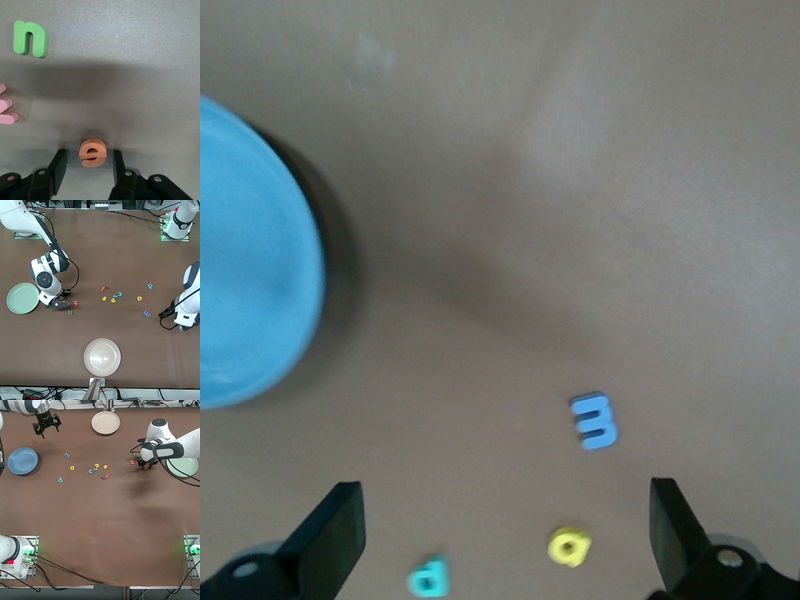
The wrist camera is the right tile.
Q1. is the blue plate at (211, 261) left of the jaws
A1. yep

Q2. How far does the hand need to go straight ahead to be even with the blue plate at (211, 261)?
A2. approx. 16.2 cm

